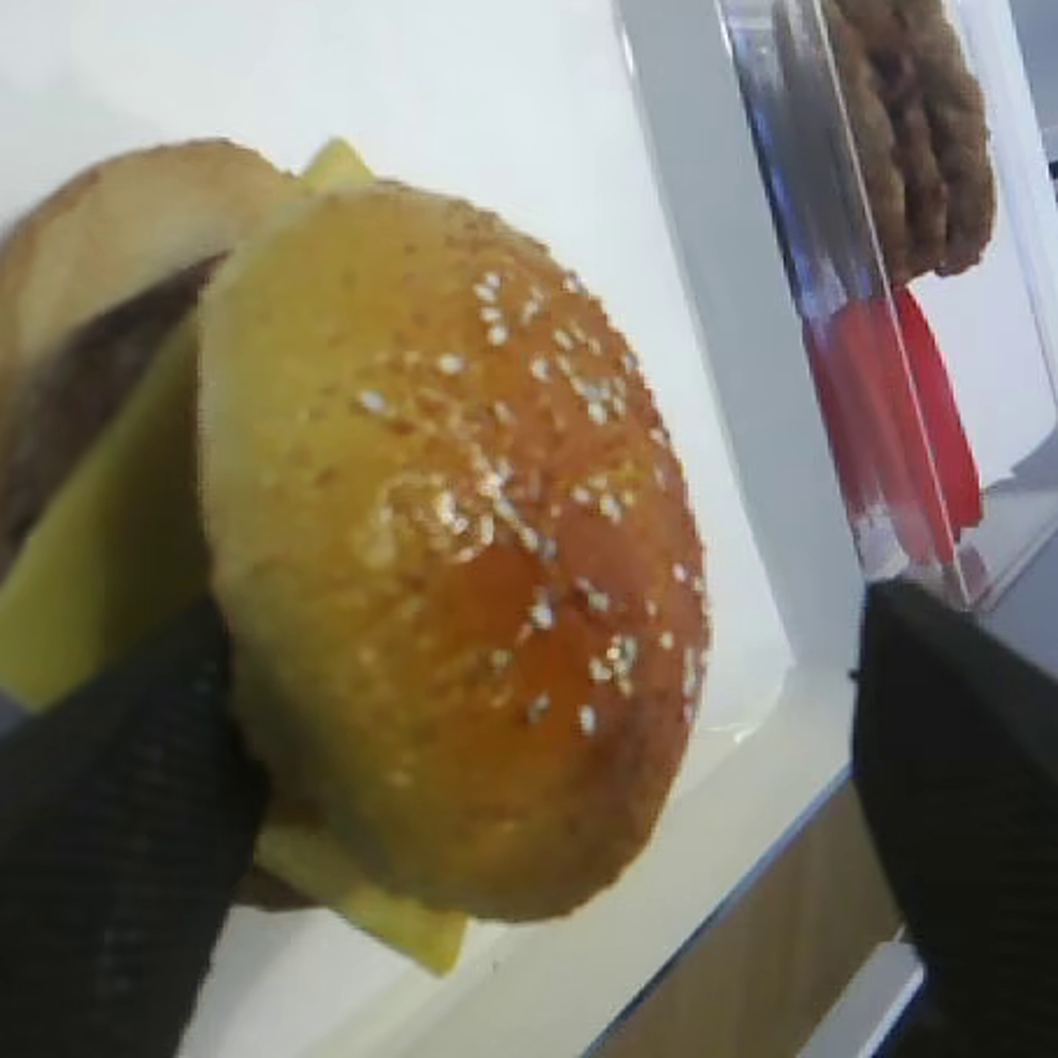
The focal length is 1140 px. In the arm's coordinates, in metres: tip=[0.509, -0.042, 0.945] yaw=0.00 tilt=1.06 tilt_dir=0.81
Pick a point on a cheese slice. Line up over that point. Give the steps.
Cheese slice: at (110, 563)
Going straight down, the gripper lands at: (563, 709)
Error right in the image ≈ -0.029 m
Error up in the image ≈ 0.017 m
Image right, in the arm's axes = (cos(yaw), sin(yaw)) = (cos(0.00), sin(0.00)) = (1.000, 0.000)
Image up, in the arm's axes = (-sin(yaw), cos(yaw)) = (0.000, 1.000)
Move = error right * image right + error up * image up = -0.029 * (1.000, 0.000) + 0.017 * (0.000, 1.000) = (-0.029, 0.017) m
New position = tip + move = (0.509, -0.042) + (-0.029, 0.017) = (0.480, -0.025) m
Distance to move = sqrt((-0.029)^2 + 0.017^2) = 0.034 m
Already lined up (within 0.02 m)? 0.034 >= 0.02, so no
